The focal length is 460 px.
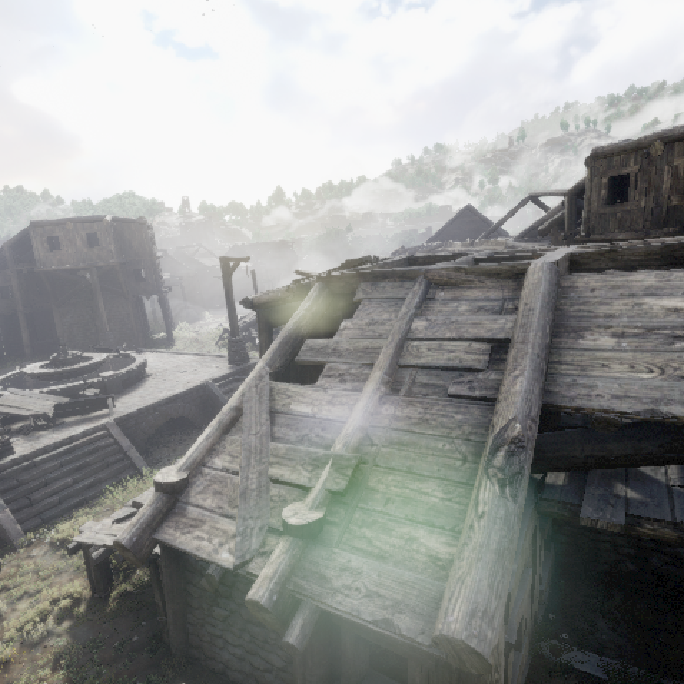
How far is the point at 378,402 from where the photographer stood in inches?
272

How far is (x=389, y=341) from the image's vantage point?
7.85m

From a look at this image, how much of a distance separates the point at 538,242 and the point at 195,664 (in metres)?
29.5

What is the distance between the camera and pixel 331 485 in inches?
232

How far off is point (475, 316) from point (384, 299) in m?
2.03

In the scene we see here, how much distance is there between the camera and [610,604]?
7.94m

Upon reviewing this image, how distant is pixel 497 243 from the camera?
3184 centimetres

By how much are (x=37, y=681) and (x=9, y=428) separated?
1016 cm

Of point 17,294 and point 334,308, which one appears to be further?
point 17,294

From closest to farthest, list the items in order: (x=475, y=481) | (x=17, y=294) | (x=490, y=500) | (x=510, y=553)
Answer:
(x=510, y=553) < (x=490, y=500) < (x=475, y=481) < (x=17, y=294)

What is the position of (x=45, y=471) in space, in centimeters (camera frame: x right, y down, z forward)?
(-825, 361, 1234)

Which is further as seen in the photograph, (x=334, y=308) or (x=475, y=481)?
(x=334, y=308)

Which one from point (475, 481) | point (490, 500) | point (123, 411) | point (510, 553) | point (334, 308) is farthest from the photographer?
point (123, 411)

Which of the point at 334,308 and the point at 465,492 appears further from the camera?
the point at 334,308

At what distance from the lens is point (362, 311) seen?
8.99 m

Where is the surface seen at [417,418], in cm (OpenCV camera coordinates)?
(105, 109, 647)

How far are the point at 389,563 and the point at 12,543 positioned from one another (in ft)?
34.7

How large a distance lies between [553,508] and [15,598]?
10.4 metres

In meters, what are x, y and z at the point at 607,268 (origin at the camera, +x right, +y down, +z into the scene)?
(5.41, -1.49, 9.60)

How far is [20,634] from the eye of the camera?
8.09 meters

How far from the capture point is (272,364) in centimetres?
864

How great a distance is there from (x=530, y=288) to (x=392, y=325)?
7.57 ft

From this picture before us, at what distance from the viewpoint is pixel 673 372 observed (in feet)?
18.9
